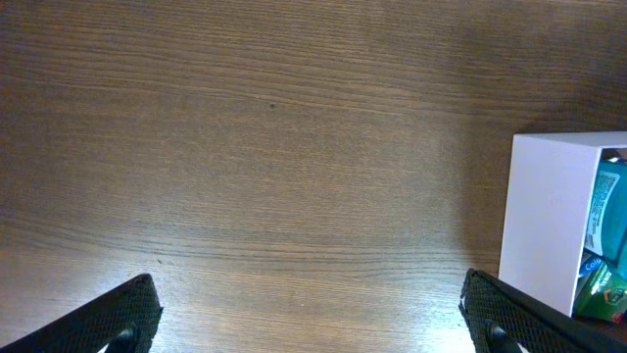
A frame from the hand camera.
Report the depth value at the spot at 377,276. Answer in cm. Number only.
33.0

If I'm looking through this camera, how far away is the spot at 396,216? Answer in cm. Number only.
31.6

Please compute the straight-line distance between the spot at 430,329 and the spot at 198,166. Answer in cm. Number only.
29.9

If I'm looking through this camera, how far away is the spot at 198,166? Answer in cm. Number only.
30.9

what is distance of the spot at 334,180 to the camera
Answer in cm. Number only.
30.9

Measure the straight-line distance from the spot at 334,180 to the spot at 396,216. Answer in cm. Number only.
7.1

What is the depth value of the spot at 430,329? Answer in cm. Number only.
34.3

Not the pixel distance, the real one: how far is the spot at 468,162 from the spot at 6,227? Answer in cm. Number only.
47.3

